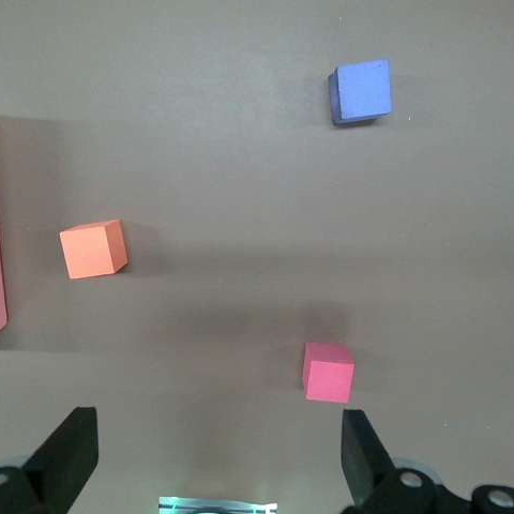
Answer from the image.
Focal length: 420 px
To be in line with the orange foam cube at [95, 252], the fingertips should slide 7.1 in left.
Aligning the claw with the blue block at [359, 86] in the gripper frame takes 5.4 in right and 9.2 in up.
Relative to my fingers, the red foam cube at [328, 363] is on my right.
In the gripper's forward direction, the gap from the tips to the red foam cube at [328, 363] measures 15.1 in.
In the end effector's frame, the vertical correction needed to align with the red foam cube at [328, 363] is 4.3 in down.
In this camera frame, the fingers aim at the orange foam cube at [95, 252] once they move up.
